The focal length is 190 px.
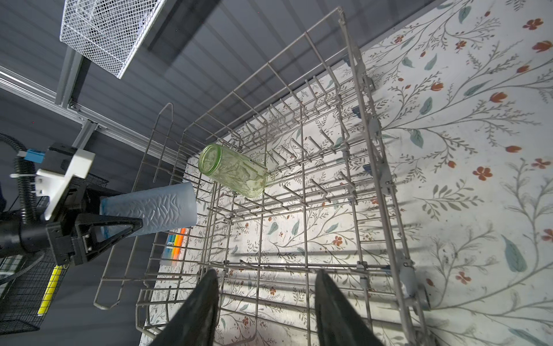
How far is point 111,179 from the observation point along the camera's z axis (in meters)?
0.756

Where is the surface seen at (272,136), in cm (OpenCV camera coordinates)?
(1.7, -8.5, 55.9)

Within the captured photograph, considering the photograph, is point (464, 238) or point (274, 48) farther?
point (274, 48)

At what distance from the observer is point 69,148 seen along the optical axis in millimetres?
259

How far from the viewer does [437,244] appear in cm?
25.1

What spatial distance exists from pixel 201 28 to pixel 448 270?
0.622 meters

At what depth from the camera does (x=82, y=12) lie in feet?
1.105

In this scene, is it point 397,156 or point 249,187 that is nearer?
point 397,156

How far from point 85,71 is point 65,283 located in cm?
61.6

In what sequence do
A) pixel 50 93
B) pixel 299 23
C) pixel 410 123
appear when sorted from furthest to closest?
1. pixel 50 93
2. pixel 299 23
3. pixel 410 123

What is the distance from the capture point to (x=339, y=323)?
0.227 ft

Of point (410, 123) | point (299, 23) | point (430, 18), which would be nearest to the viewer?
point (410, 123)

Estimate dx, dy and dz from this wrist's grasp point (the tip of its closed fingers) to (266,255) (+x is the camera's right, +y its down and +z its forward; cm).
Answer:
(0.1, 12.9, 33.2)

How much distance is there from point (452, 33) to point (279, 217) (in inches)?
17.53

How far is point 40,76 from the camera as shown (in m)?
0.615

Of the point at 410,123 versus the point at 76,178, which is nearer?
the point at 76,178

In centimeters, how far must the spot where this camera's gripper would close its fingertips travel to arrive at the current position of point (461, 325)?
27.3

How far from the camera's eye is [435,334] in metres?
0.225

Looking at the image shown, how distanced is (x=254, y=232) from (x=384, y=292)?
29.2 centimetres

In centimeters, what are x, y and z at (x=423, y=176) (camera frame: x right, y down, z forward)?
(23.4, 1.1, 28.8)

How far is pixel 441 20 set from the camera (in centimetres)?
35.3

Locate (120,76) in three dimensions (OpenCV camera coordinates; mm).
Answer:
(-330, -196, 440)

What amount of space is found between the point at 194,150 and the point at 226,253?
577mm

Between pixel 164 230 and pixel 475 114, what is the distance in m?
0.507

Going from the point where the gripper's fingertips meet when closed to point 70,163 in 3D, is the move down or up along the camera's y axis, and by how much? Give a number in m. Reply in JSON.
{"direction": "up", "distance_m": 0.056}

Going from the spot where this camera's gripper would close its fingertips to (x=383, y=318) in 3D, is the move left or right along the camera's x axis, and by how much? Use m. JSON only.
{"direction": "right", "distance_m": 0.159}

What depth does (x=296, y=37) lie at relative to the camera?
0.476 m
